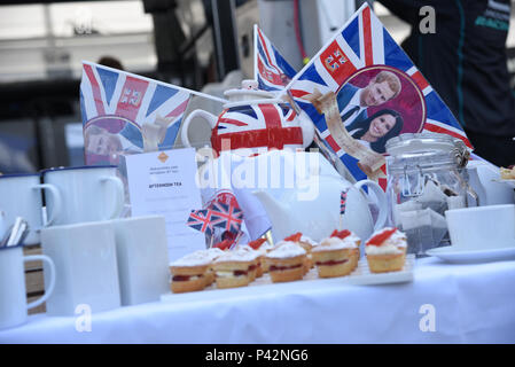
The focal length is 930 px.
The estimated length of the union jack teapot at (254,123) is 0.2 m.
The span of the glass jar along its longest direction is 0.2 m.
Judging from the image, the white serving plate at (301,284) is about 0.3 m long.
